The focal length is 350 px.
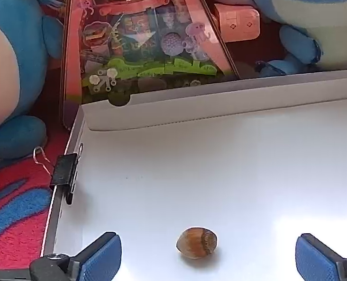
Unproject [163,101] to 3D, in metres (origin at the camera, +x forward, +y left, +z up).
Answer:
(0.314, 0.009, 0.035)

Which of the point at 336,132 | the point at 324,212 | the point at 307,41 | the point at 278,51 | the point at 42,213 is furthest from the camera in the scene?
the point at 278,51

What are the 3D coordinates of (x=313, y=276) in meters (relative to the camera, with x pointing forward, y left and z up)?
(0.113, -0.049, -0.049)

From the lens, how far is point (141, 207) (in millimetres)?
245

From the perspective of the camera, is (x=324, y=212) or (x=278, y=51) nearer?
(x=324, y=212)

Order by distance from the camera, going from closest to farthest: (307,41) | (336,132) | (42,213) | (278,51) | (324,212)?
(324,212), (42,213), (336,132), (307,41), (278,51)

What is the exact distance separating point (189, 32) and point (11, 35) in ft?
0.500

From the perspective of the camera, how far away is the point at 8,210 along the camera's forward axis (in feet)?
0.844

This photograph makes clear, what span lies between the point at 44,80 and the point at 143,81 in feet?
0.317

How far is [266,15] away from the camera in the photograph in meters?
0.325

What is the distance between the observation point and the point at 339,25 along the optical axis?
30.0cm

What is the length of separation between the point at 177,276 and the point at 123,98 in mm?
173

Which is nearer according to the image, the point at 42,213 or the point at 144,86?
the point at 42,213

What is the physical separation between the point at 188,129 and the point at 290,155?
0.305ft

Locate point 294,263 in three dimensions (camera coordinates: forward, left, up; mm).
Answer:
(195, -71, -74)

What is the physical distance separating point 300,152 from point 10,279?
0.779ft

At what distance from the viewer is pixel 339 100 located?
321 mm

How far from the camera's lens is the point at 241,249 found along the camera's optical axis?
20.8cm

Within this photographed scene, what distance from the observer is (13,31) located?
10.56 inches

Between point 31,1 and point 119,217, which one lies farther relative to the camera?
point 31,1

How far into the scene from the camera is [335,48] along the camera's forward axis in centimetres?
31.2

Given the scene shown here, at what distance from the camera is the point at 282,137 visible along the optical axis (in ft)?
0.946

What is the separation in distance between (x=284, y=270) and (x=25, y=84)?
0.834 feet
